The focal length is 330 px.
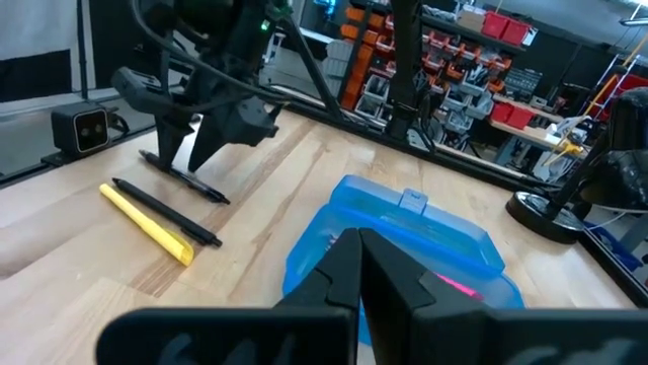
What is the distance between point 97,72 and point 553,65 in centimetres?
411.9

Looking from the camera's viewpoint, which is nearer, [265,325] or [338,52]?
[265,325]

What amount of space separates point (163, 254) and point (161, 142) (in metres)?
0.13

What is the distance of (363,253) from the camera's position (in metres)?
0.09

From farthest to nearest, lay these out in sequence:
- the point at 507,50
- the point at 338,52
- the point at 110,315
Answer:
the point at 338,52
the point at 507,50
the point at 110,315

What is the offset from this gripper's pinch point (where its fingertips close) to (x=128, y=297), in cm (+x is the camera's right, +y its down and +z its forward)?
(-15.5, 6.5, 12.9)

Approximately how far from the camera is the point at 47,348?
0.640 ft

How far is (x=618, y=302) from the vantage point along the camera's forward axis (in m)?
0.44

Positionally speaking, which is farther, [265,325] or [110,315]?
[110,315]

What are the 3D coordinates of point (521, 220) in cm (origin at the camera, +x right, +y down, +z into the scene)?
(34.5, 6.5, 57.2)

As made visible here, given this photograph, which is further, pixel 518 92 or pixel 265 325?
pixel 518 92

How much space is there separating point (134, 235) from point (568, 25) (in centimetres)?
457.6

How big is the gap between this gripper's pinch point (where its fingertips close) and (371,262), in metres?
0.03

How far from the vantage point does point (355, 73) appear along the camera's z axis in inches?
94.78

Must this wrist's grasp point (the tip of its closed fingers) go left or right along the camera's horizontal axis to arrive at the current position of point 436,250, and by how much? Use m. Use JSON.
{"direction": "right", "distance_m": 0.111}

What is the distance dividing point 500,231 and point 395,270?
523 mm

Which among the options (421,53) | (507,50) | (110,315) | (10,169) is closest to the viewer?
(110,315)

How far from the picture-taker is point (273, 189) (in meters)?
0.43

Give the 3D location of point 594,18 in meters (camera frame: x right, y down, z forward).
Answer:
(2.823, -1.727, 3.405)

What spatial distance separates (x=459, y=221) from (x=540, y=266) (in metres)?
0.13

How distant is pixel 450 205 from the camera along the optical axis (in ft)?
1.81

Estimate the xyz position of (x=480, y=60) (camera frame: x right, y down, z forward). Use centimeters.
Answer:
(91.7, -73.0, 192.8)

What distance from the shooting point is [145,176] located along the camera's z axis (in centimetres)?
36.6

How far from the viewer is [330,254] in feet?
0.27

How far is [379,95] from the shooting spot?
7.620 feet

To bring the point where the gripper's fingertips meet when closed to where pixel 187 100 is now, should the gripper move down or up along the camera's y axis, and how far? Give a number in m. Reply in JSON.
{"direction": "up", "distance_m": 0.106}

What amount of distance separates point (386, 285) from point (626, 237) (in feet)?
10.90
